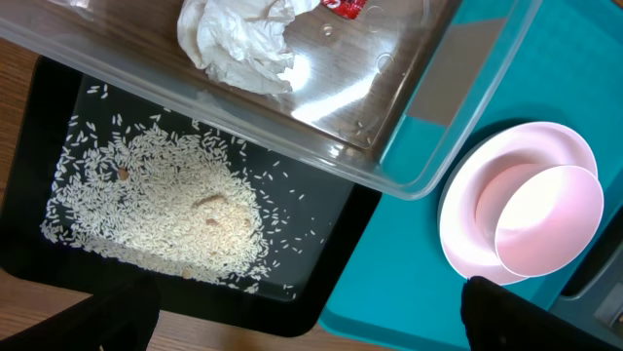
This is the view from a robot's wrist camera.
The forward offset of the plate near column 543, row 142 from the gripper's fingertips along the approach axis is 23.9 cm.
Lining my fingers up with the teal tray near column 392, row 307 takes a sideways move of 9.4 cm to the right.
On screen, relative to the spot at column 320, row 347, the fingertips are higher.
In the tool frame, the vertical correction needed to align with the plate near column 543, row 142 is 4.0 cm down.
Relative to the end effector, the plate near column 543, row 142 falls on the right.
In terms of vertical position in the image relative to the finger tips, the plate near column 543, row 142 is further up.
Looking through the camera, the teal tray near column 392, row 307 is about 37.1 cm away.
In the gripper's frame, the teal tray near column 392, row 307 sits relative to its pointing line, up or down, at 22.9 cm down.
